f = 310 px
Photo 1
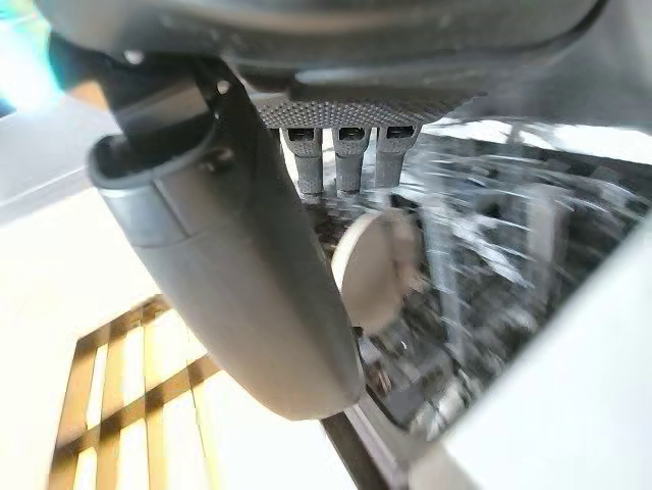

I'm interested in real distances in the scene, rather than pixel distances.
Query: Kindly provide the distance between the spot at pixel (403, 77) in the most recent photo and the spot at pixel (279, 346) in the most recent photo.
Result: 60 millimetres
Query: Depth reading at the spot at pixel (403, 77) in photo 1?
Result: 61 millimetres
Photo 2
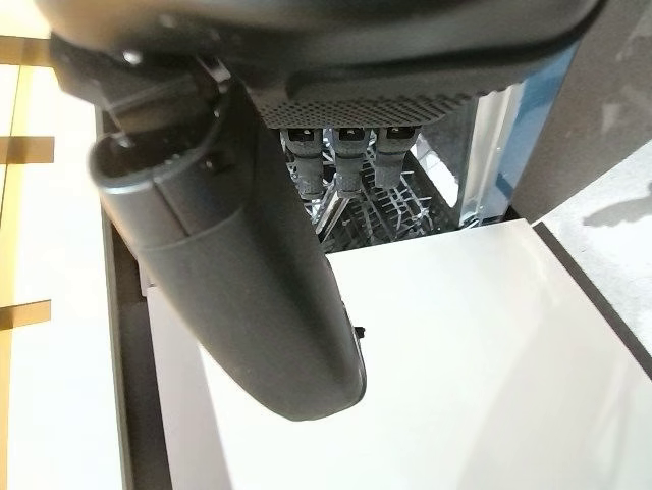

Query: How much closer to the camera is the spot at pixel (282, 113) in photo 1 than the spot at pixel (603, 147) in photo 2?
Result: 589 millimetres
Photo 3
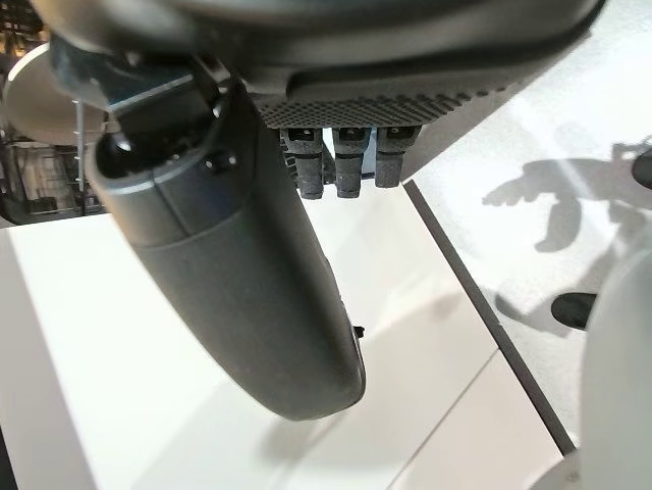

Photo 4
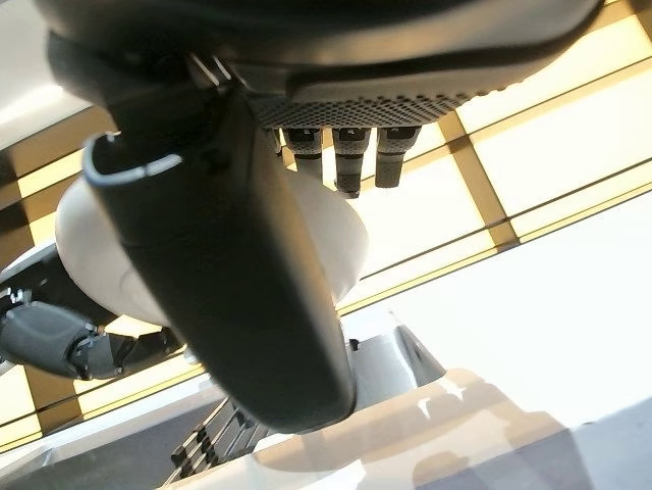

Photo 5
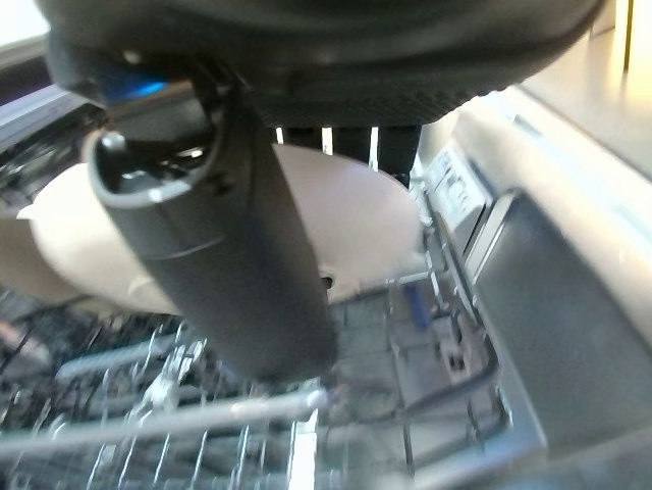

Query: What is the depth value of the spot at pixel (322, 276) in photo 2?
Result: 74 millimetres
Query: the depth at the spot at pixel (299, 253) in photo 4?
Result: 68 millimetres
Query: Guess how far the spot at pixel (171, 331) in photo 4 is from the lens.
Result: 230 millimetres
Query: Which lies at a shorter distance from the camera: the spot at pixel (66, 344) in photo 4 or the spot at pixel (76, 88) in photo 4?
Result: The spot at pixel (76, 88) in photo 4
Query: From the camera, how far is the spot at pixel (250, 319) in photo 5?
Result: 67 millimetres
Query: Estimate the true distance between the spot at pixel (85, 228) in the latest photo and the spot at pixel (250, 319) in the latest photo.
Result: 94 millimetres
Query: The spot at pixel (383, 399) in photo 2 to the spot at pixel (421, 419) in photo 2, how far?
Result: 53 millimetres
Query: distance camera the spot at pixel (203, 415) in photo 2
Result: 277 millimetres
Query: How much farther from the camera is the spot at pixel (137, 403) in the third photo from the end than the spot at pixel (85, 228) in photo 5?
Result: 179 millimetres
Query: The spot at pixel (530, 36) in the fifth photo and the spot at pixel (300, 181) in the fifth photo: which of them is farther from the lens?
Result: The spot at pixel (300, 181) in the fifth photo
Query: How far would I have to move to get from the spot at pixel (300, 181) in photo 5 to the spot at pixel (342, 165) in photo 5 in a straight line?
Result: 14 millimetres
